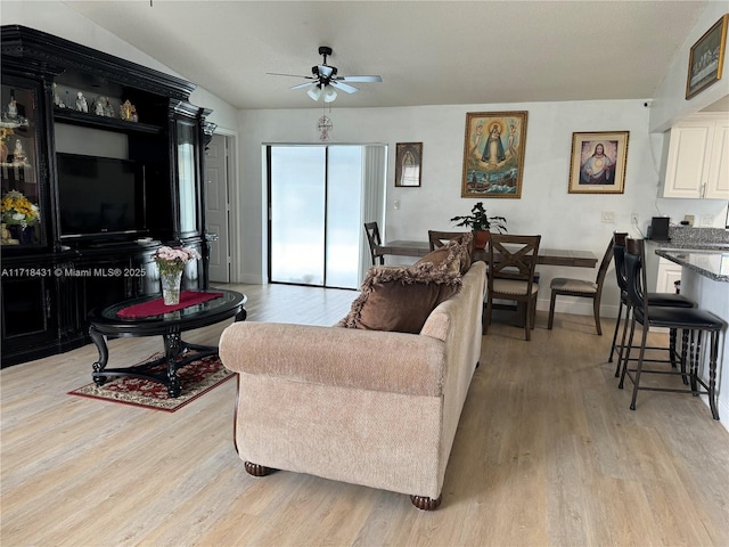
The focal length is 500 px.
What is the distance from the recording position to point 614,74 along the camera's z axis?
474cm

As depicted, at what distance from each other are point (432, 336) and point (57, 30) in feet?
13.8

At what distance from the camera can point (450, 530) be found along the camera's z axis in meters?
1.89

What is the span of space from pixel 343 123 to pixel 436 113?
1205 millimetres

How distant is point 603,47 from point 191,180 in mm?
4175

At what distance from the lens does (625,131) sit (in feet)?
17.6

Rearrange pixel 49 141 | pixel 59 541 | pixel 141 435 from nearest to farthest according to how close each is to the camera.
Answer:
pixel 59 541 → pixel 141 435 → pixel 49 141

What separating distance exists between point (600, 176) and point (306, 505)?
489 cm

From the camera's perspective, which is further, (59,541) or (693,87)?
(693,87)

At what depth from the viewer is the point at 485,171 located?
5.86m

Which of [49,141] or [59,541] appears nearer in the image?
[59,541]

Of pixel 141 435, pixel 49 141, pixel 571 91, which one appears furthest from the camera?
pixel 571 91

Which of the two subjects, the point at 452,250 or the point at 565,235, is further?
the point at 565,235

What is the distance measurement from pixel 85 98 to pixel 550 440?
4688 mm

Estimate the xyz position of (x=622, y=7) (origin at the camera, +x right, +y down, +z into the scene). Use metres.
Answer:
(1.89, -1.95, 3.64)

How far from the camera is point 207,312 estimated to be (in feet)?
10.5

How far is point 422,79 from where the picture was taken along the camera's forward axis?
521cm

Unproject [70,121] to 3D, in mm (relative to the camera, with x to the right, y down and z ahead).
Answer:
(-2545, -1314, 4297)

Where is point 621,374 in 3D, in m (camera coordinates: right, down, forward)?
(1.87, 0.73, 3.62)

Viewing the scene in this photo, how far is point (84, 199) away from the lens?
441 centimetres

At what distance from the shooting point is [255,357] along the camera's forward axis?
6.57 ft

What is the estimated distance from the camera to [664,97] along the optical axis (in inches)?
187

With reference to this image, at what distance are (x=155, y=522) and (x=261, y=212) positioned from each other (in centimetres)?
535
